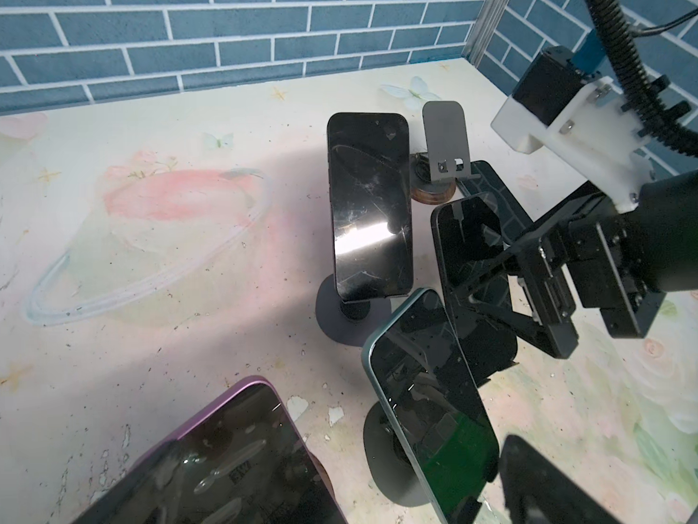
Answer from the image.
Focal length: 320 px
> To reach the purple-edged phone at pixel (232,470) starting at the tall glossy black phone at pixel (368,138), which would be the wrong way to move in the image, right or left?
right
> Rotate this image 180 degrees: would the purple-edged phone at pixel (232,470) then appear lower than the tall glossy black phone at pixel (368,138)?
no
> If the tall glossy black phone at pixel (368,138) tows the purple-edged phone at pixel (232,470) behind it, which way is the pair heading in the image, right or left?
right
> A gripper starting at the camera moves straight at a fixed speed. Which of the tall glossy black phone at pixel (368,138) or the purple-edged phone at pixel (232,470) takes less time to reach?
the purple-edged phone
> Considering only the tall glossy black phone at pixel (368,138) and the purple-edged phone at pixel (232,470), is the purple-edged phone at pixel (232,470) in the background or the foreground?
the foreground
